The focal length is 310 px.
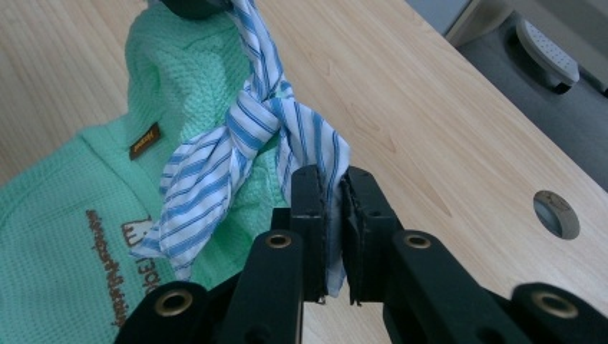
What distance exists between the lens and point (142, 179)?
0.667 ft

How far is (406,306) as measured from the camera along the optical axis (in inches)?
2.52

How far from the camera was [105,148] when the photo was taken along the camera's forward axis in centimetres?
20.9

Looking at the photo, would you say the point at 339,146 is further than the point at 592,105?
No

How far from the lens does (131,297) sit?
0.566ft

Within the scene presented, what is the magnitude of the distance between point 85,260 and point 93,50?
0.562 ft

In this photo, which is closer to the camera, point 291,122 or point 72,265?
point 291,122

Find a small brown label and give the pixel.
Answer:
[145,141]

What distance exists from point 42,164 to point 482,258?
0.323 metres

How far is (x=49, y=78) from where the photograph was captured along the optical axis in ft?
0.753

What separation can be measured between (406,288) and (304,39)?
1.001ft

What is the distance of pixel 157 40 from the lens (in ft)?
0.415

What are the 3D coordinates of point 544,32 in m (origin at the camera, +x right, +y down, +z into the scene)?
(0.788, -0.457, 1.013)

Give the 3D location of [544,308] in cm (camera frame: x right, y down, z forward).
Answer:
(4.1, 2.3, 5.3)

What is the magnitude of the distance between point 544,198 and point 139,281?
35.0cm

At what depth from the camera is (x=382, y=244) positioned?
0.236ft

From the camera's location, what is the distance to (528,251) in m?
0.262

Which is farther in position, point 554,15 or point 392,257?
point 554,15
